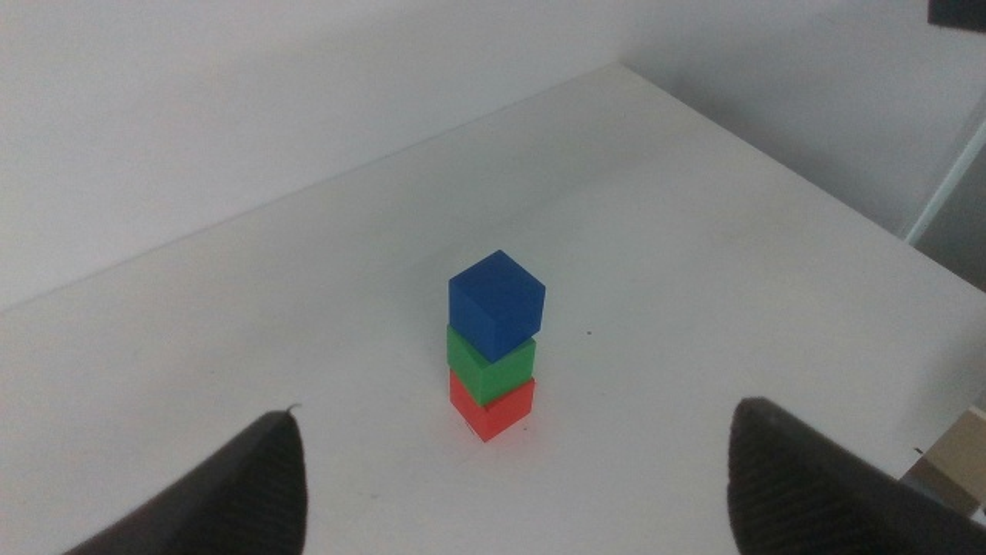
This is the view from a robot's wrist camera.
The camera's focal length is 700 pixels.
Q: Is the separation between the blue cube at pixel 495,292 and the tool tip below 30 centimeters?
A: No
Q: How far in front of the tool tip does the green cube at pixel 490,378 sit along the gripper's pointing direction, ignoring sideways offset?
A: About 36.1 centimeters
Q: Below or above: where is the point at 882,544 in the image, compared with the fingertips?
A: Below
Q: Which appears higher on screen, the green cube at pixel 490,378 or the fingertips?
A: The green cube at pixel 490,378
